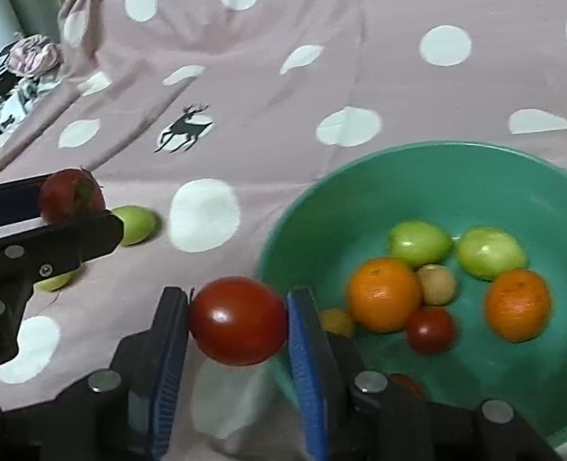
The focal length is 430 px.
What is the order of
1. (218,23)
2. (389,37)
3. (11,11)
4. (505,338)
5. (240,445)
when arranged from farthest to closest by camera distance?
(11,11) → (218,23) → (389,37) → (505,338) → (240,445)

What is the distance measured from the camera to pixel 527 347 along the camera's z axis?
222 mm

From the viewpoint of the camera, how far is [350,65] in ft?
1.658

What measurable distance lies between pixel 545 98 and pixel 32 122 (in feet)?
2.391

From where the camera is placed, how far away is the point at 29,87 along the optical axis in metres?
0.725

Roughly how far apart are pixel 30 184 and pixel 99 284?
20.4 cm

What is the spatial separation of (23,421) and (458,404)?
218 mm

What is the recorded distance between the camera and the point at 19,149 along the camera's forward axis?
551mm

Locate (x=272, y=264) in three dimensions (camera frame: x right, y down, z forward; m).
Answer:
(-0.006, 0.018, 0.227)

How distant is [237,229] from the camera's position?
35.5 centimetres

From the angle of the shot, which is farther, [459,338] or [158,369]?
[459,338]

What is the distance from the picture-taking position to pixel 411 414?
0.072 m

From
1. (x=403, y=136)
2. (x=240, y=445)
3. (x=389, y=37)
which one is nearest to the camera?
(x=240, y=445)

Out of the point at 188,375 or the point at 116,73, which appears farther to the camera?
the point at 116,73

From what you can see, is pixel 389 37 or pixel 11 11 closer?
pixel 389 37

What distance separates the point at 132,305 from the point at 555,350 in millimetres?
304

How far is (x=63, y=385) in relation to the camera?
26.9 centimetres

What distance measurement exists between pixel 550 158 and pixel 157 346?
36.2 centimetres

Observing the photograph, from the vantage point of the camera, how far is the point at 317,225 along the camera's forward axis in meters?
0.264

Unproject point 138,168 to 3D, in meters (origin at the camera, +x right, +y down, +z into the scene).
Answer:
(-0.161, -0.068, 0.450)

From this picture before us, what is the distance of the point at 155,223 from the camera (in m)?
0.380

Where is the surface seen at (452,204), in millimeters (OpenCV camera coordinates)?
(118, -16, 279)

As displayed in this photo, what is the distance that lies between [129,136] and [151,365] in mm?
463
